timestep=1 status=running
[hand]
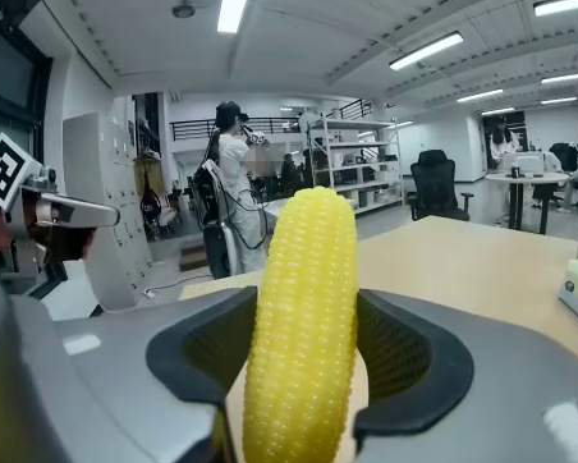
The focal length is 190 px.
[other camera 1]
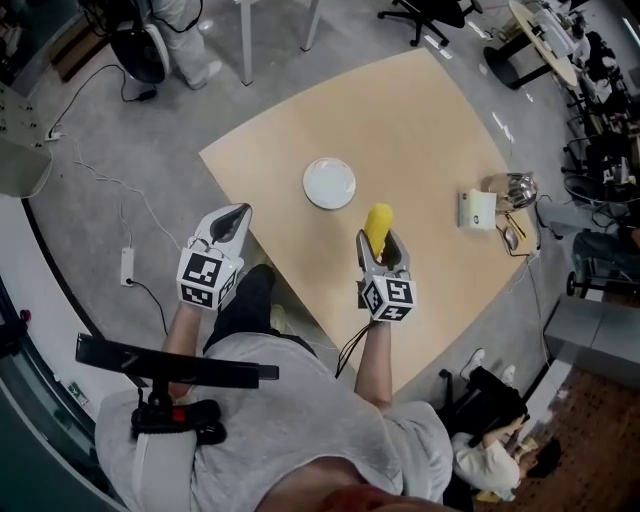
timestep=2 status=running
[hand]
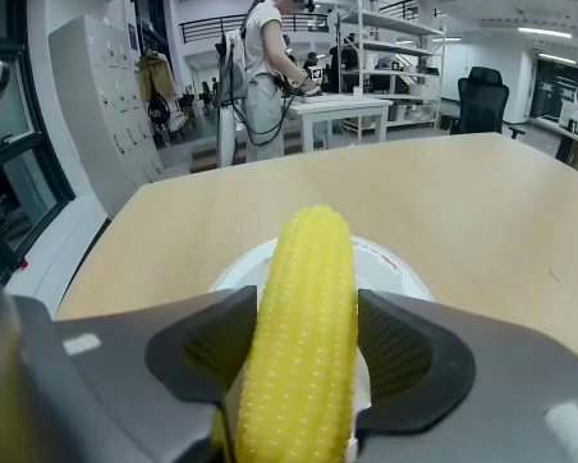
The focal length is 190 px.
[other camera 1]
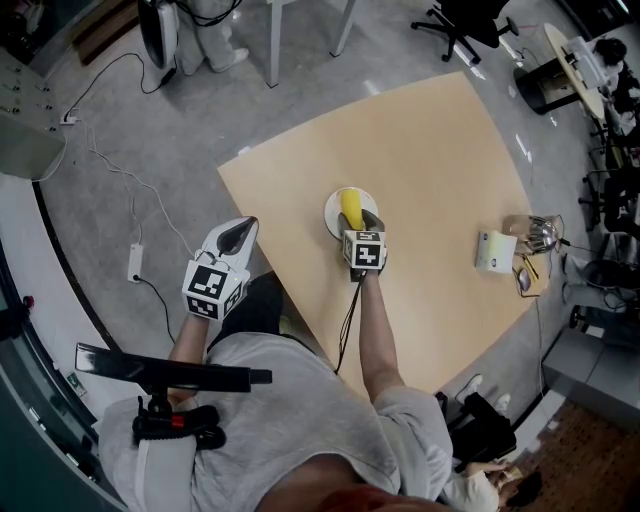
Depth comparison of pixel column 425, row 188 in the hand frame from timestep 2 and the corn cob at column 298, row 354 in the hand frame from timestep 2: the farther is pixel column 425, row 188 in the hand frame from timestep 2.
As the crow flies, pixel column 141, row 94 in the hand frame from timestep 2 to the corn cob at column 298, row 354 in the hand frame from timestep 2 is 3.47 metres.
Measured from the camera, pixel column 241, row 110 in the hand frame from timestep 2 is 0.94 metres away.
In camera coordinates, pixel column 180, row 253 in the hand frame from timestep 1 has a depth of 2.83 metres.
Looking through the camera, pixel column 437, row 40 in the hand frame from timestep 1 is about 1.17 metres away.
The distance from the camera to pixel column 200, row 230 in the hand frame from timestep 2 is 0.22 metres.
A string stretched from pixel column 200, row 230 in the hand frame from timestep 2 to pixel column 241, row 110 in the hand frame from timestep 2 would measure 1.00 metres.
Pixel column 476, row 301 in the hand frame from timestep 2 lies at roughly 0.11 metres from the camera.
